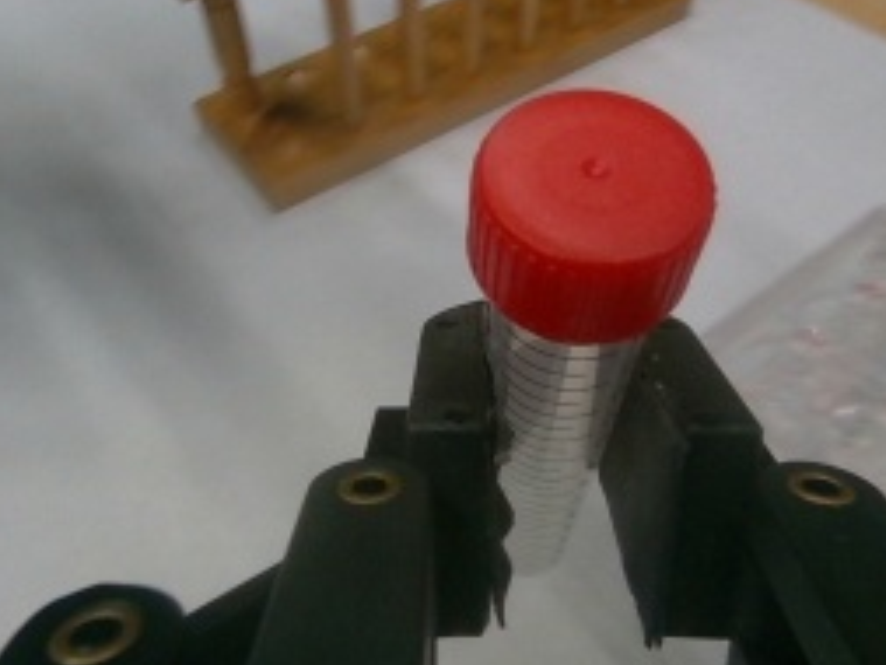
teleop here, will the red screw cap seen at column 593, row 176 fit between the pads at 3 centimeters open?
Yes
